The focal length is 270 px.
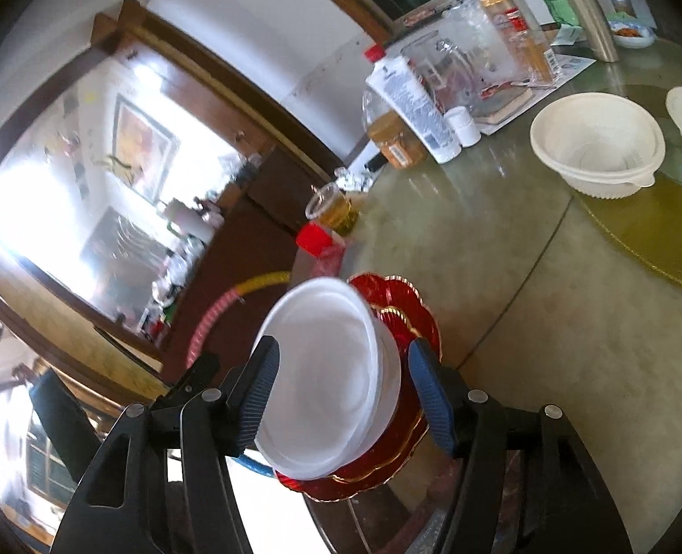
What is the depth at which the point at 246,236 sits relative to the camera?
1.17 m

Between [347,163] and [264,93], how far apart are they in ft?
3.76

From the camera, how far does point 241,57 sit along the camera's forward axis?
1.27m

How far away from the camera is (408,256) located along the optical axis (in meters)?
0.34

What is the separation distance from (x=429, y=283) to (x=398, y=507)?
0.23 m

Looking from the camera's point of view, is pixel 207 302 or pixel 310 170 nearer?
pixel 207 302

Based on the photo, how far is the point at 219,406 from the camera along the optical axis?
73mm

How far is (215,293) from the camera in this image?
1.02 m

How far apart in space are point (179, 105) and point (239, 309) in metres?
1.28

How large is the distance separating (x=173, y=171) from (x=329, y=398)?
1.41 m

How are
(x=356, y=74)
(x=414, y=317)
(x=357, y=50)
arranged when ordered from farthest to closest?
(x=356, y=74) → (x=357, y=50) → (x=414, y=317)

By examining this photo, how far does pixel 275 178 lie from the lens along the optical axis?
1.34 metres

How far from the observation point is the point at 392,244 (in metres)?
0.37

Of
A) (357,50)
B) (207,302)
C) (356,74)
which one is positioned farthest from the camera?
(356,74)

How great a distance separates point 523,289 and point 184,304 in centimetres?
106.5

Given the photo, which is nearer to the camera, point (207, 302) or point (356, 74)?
point (207, 302)

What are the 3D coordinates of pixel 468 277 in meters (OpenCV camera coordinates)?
(0.129, 0.000, 0.258)

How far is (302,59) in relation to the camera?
1277 millimetres

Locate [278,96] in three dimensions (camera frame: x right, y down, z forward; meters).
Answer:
(-0.427, -1.228, 1.545)

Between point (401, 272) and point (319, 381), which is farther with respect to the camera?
point (401, 272)

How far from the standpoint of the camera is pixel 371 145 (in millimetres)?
601

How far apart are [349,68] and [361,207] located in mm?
1355

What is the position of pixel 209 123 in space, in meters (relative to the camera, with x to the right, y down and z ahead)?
(-0.769, -0.894, 1.290)
